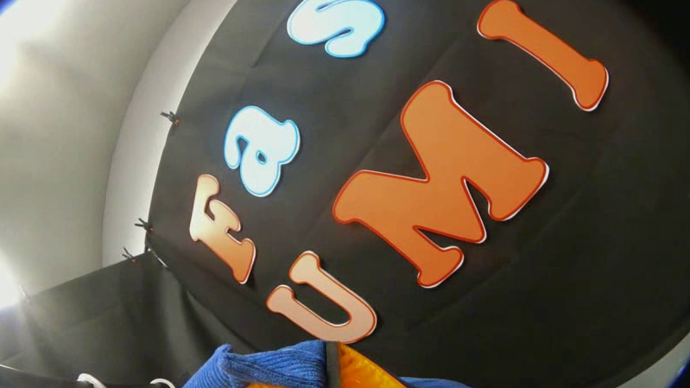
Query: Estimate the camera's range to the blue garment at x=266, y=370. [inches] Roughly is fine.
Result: around 4 inches
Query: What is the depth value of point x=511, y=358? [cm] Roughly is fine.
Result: around 51 centimetres
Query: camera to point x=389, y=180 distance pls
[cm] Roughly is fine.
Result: around 55 centimetres
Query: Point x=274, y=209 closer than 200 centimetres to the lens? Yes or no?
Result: yes
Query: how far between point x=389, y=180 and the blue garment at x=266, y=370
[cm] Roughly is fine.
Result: around 49 centimetres
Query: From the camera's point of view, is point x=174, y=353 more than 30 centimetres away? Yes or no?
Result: yes
